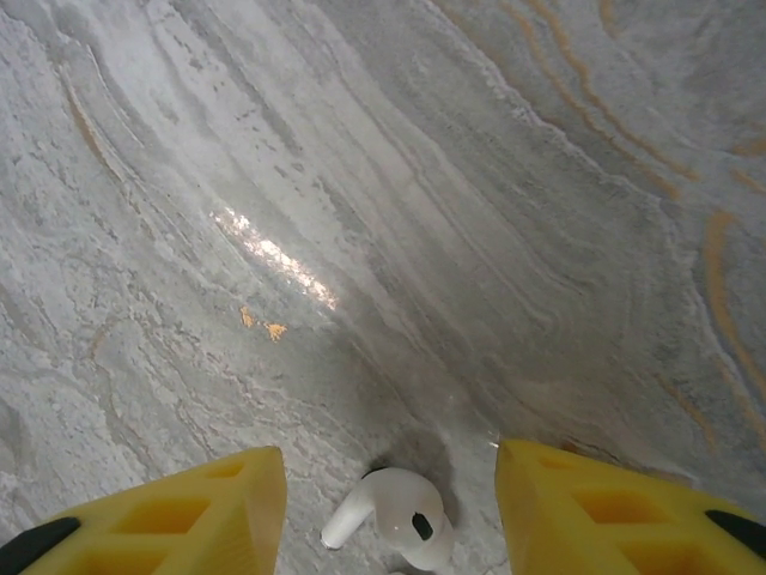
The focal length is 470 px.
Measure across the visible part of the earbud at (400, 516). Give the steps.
True size ≈ 2.6 cm
Endpoints: (342, 503), (451, 528)
Apparent size = sqrt((451 - 342)^2 + (528 - 503)^2) = 112 px
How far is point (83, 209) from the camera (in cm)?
11.4
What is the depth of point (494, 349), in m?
0.091
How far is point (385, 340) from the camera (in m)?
0.098
